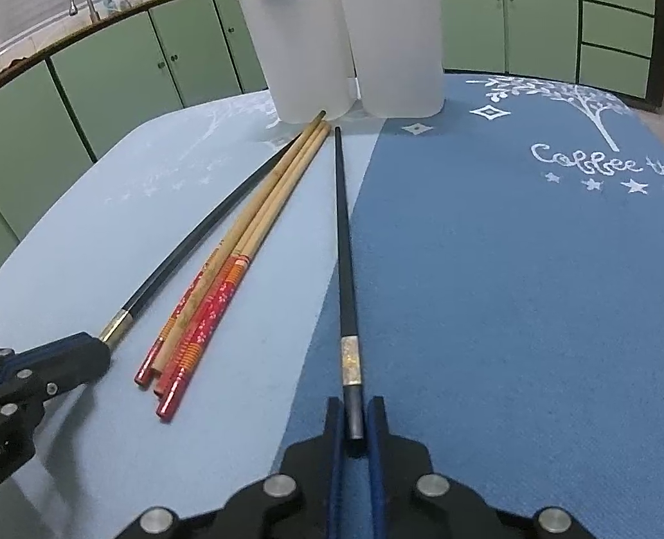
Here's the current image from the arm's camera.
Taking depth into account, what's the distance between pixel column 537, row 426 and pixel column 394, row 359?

Roughly 5.6 centimeters.

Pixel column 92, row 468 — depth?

Looks like 12.7 centimeters.

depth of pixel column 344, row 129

That's 29.2 centimeters.

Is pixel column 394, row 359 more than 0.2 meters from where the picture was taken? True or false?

False

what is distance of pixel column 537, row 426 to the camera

The depth is 10.7 centimeters.

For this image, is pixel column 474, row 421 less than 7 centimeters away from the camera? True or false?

False

